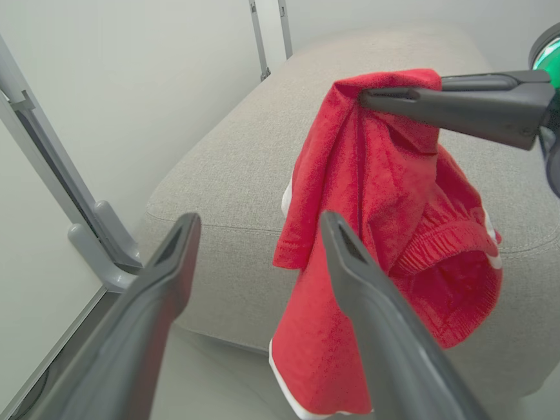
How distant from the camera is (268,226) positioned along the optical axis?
367 mm

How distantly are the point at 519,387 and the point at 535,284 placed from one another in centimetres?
14.1

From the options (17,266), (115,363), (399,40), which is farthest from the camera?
(399,40)

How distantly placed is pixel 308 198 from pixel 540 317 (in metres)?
0.27

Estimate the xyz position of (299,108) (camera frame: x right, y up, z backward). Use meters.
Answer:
(0.034, 0.176, -0.540)

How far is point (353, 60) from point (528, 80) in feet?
2.02

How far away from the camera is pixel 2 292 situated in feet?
1.67

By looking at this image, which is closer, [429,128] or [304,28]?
[429,128]

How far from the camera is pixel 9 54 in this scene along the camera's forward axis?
1.607 feet

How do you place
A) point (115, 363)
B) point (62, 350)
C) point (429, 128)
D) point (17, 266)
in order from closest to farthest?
point (115, 363), point (429, 128), point (17, 266), point (62, 350)

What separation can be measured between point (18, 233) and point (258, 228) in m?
0.46

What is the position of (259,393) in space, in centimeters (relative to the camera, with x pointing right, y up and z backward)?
(-3.5, -31.8, -55.0)

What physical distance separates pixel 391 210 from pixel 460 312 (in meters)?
0.09

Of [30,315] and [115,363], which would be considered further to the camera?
[30,315]

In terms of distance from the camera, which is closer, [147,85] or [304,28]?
[147,85]

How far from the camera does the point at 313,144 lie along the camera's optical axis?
171mm

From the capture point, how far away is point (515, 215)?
0.30m

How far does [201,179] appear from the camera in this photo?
451mm

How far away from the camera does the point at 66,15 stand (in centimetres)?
56.9

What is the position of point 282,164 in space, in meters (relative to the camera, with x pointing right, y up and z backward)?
(0.004, 0.062, -0.422)

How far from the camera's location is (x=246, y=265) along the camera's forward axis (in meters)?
0.38

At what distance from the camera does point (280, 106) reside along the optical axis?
1.880ft

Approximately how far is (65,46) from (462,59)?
0.80 meters
